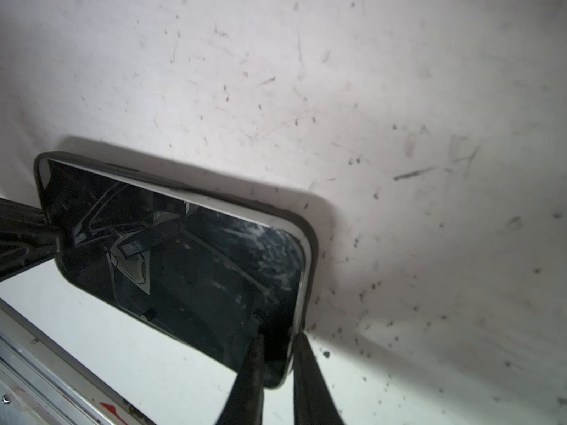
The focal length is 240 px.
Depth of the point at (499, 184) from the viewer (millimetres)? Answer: Its depth is about 70 millimetres.
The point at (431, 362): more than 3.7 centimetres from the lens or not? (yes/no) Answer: Yes
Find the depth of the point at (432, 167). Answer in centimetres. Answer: Roughly 7.4 centimetres from the viewpoint.
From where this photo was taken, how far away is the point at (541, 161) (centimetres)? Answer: About 6.6 centimetres from the camera.
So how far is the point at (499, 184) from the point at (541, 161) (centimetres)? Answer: About 1.0 centimetres.
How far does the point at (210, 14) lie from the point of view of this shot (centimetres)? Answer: Looks like 8.1 centimetres.
